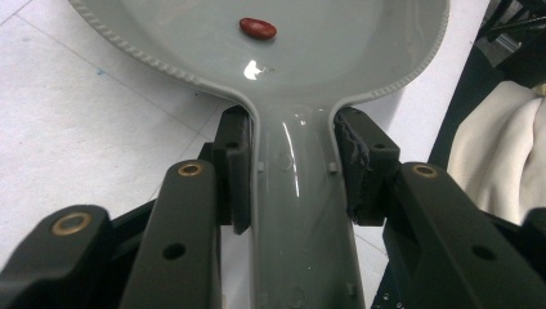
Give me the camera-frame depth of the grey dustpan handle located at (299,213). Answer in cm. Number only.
8.7
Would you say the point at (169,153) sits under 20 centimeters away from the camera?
Yes
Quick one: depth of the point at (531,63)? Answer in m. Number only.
0.417
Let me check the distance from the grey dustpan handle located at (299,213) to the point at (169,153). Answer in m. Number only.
0.065
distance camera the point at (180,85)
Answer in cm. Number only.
12.8
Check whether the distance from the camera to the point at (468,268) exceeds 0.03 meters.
Yes
